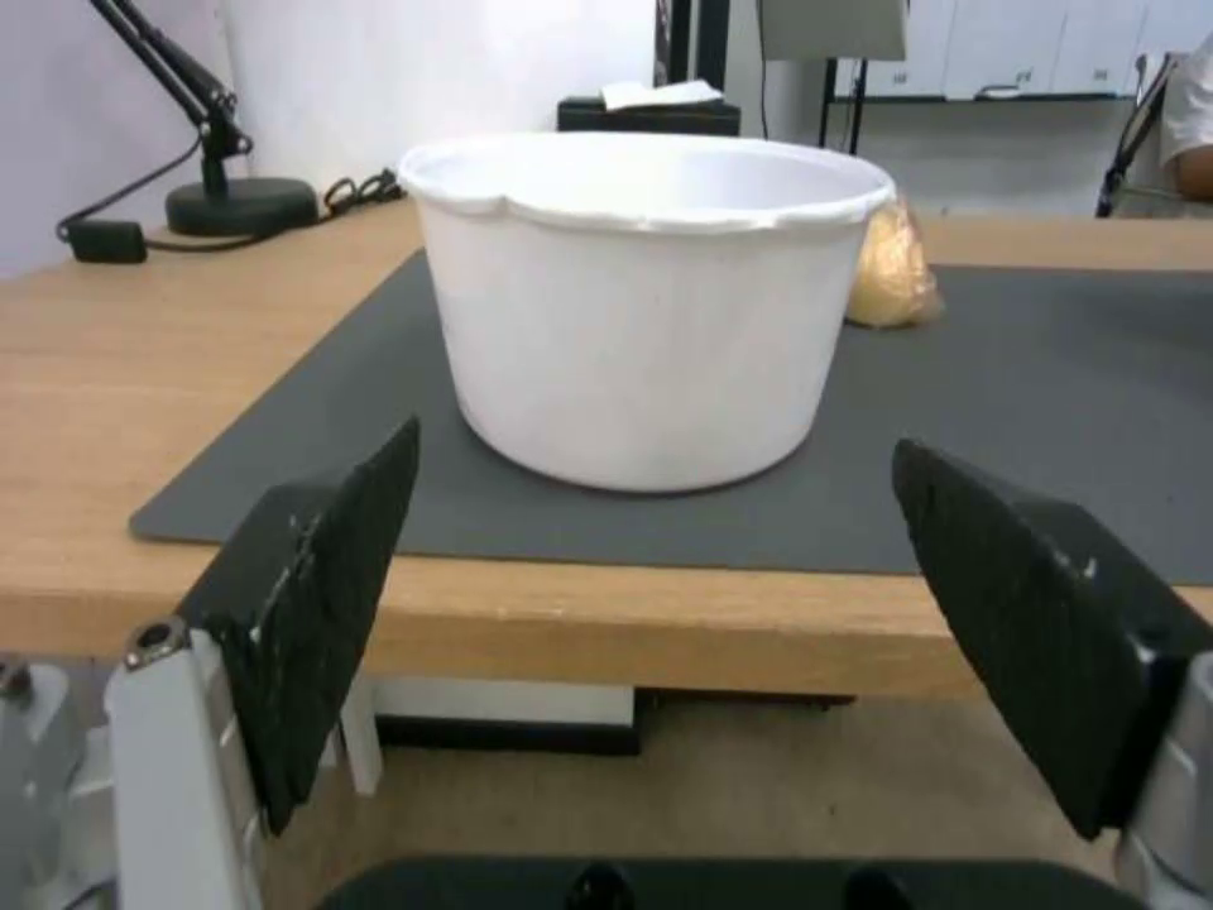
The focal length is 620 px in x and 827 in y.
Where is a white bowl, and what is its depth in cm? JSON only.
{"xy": [646, 310], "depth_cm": 23.2}
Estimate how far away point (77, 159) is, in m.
0.77
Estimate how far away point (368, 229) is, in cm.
65.1
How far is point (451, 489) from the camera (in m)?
0.28
